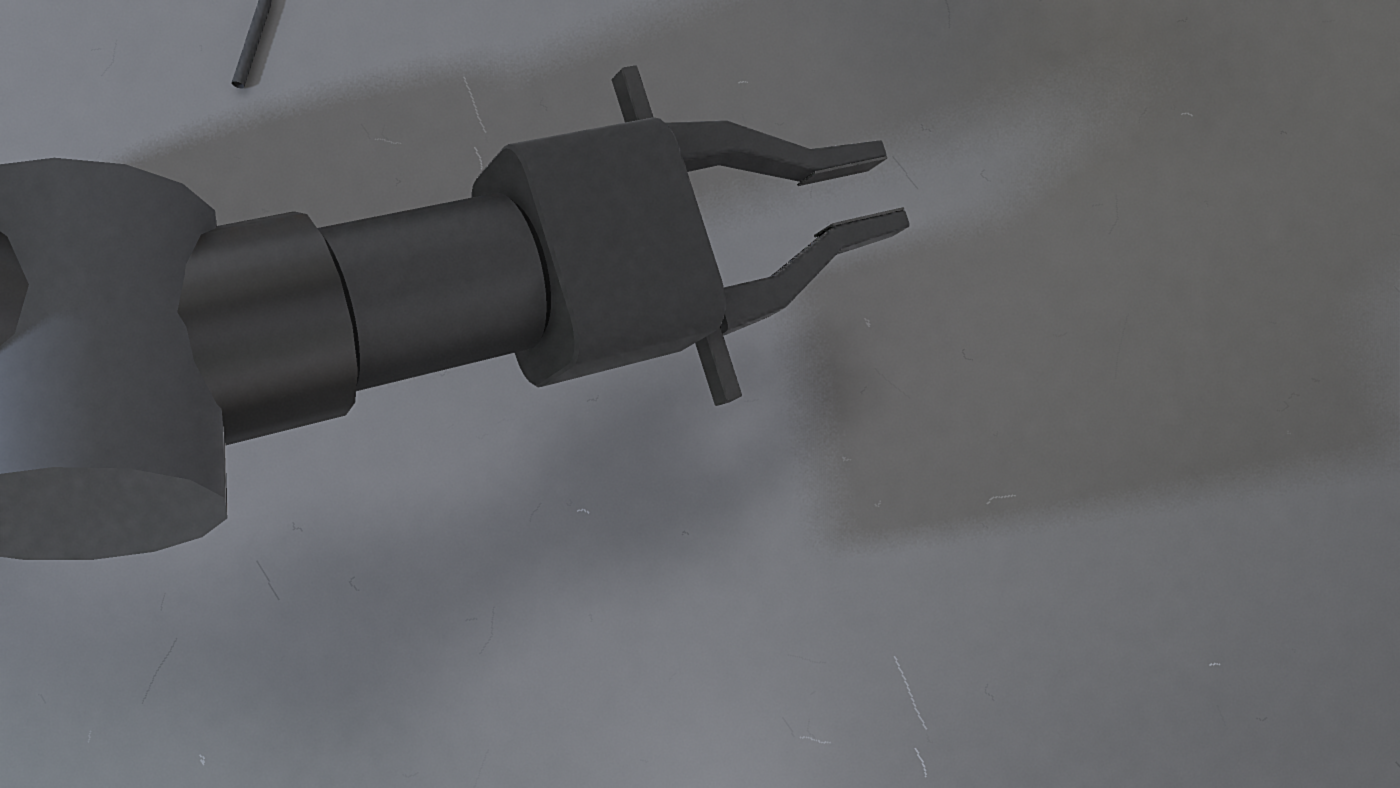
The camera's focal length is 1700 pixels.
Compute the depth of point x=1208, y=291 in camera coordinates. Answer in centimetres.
66.3 cm
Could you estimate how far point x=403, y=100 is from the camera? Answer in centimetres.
69.6 cm
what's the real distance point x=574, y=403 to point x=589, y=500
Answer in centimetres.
3.9 cm
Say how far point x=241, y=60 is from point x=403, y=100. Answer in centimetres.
6.9 cm
